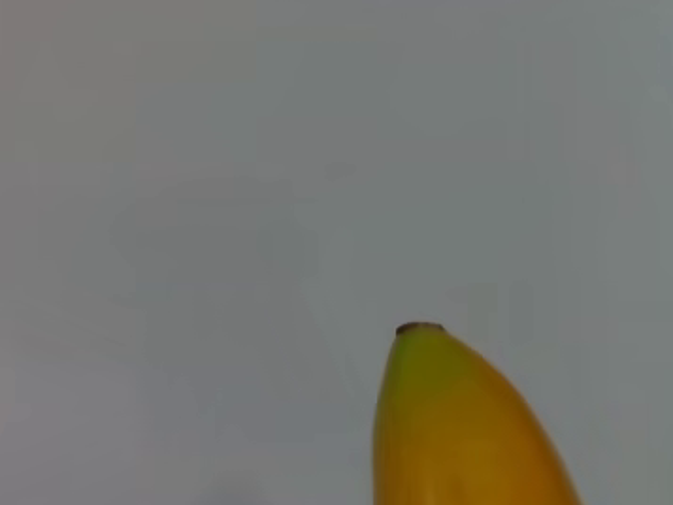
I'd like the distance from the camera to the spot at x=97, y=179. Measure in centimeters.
37.2cm.

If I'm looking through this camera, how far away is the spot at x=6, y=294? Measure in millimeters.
Around 343mm.

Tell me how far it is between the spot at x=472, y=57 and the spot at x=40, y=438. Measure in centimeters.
Looks like 19.9cm.

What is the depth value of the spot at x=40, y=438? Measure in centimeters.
31.1cm from the camera.

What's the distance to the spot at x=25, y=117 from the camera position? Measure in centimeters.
About 39.1cm.

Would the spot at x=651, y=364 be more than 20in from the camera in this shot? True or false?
false

